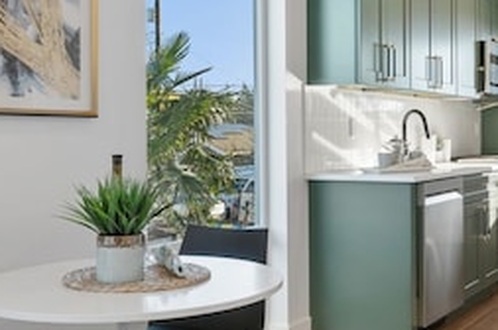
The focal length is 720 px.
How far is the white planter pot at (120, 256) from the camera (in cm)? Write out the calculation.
Edges: (120, 235), (120, 284)
Actual size ≈ 14.0 cm
Size in the image = 284 - 235 = 49 px
Depth = focal length * actual size / size in the image = 720 * 14.0 / 49 = 205.7 cm
